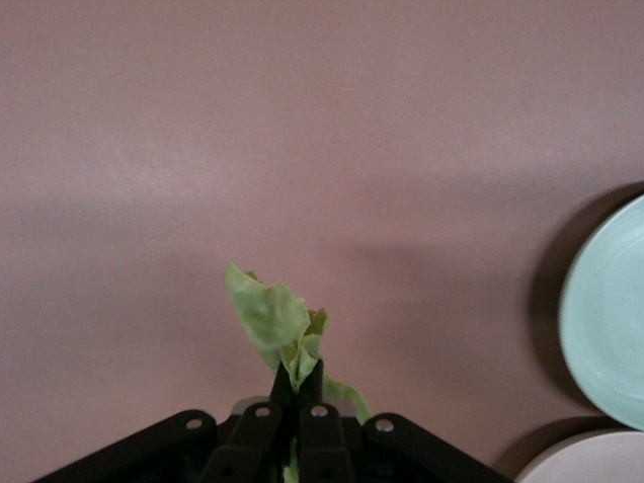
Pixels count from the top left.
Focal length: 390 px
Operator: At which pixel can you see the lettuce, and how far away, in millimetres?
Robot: (273, 324), 171 mm
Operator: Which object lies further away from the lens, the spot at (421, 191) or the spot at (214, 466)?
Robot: The spot at (421, 191).
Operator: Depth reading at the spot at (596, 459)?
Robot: About 323 mm.
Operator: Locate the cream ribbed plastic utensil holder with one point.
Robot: This photo doesn't show any cream ribbed plastic utensil holder.
